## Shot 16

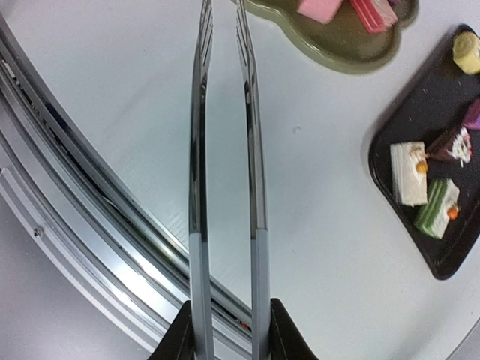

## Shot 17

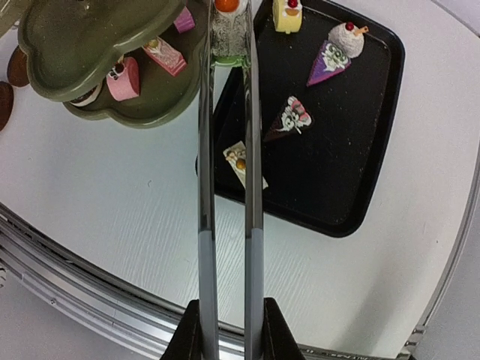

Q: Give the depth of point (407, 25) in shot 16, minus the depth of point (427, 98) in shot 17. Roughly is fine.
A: -10 centimetres
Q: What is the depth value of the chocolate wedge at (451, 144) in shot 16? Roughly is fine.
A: approximately 23 centimetres
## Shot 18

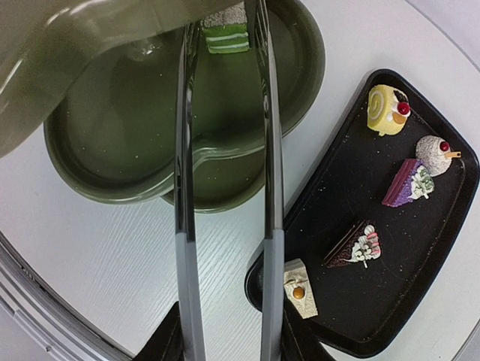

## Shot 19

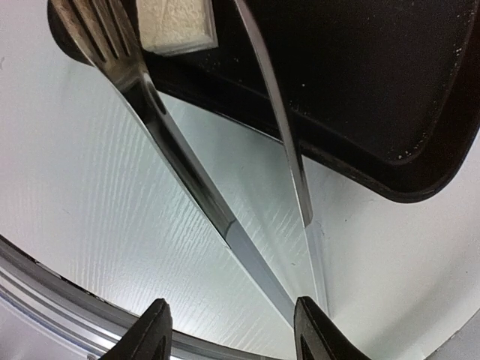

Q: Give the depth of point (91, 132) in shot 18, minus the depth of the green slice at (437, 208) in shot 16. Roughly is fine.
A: -7 centimetres
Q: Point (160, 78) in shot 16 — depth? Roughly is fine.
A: approximately 23 centimetres
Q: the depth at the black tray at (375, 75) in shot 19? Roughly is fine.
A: approximately 12 centimetres
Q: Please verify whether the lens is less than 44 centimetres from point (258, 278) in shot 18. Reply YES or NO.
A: YES
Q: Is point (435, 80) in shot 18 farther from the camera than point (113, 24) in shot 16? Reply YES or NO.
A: YES
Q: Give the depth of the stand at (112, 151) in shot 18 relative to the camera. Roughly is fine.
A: approximately 17 centimetres
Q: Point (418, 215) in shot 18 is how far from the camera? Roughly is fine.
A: approximately 29 centimetres
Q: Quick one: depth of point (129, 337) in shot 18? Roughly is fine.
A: approximately 30 centimetres
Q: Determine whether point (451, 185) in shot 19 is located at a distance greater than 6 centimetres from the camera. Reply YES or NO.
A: YES
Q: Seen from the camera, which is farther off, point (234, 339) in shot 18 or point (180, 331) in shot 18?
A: point (234, 339) in shot 18
